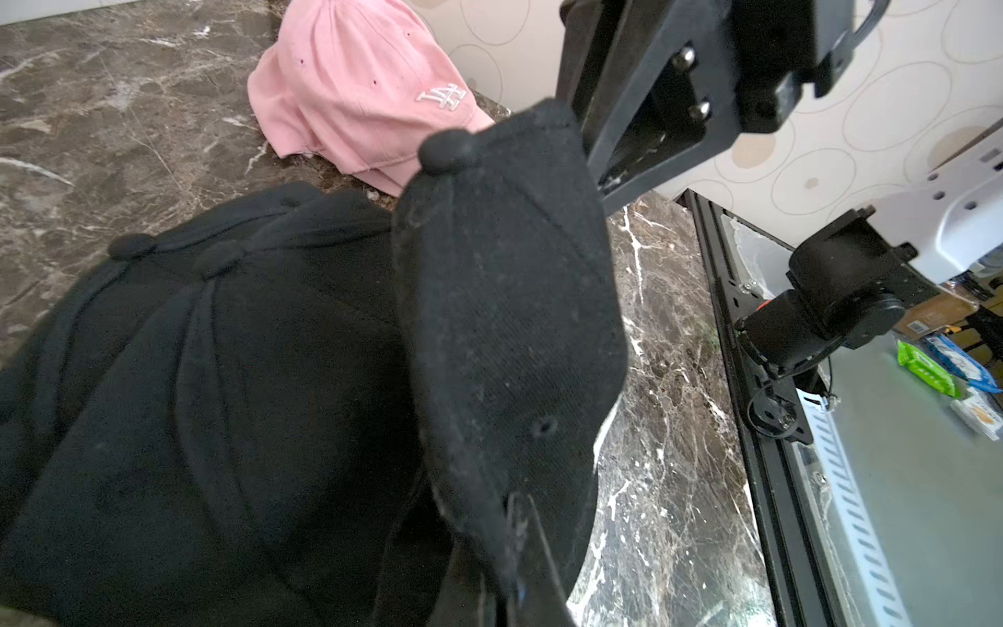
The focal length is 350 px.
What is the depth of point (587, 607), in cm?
20.2
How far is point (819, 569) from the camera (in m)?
0.271
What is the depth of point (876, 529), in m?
0.313
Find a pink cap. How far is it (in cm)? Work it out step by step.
Pixel: (357, 85)
Endpoints: (275, 150), (430, 33)
Apparent span = √((430 − 275)² + (150 − 33)²) = 194 px
Real span ≈ 17.4 cm
Depth = focal length × real span / apparent span = 350 × 17.4 / 194 = 31.4 cm
